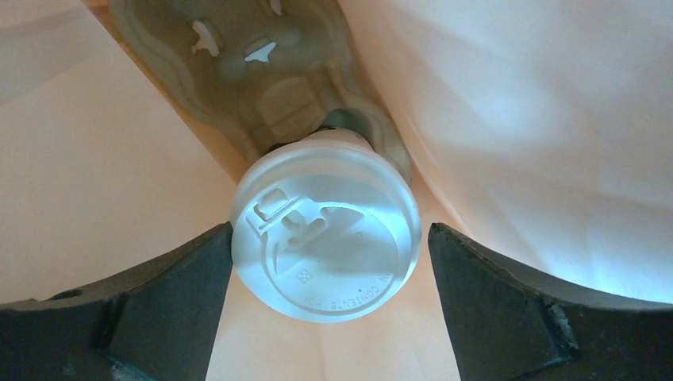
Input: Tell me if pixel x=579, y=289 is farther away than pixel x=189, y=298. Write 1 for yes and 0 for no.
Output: 0
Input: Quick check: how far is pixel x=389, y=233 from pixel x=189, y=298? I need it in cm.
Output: roughly 7.4 cm
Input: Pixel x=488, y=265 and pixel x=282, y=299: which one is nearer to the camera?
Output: pixel x=488, y=265
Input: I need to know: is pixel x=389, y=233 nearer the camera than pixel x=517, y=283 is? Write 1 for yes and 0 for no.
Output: 0
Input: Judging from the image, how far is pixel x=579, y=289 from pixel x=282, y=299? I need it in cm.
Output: roughly 10.8 cm
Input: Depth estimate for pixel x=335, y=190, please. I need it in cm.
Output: roughly 12.9 cm
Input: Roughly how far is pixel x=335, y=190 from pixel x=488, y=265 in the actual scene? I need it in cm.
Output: roughly 5.9 cm
